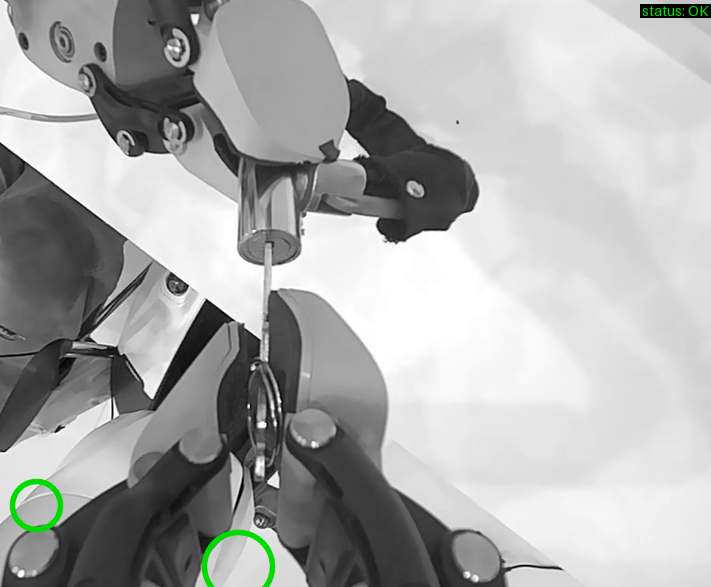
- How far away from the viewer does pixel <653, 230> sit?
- 14.0 inches
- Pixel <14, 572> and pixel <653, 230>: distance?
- 16.3 inches
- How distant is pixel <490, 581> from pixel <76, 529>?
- 2.8 inches
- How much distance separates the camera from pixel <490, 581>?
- 2.7 inches
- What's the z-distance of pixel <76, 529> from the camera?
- 2.6 inches
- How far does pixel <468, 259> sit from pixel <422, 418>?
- 6.6 inches
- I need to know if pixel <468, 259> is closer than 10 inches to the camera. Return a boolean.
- False
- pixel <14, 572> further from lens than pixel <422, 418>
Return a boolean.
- False
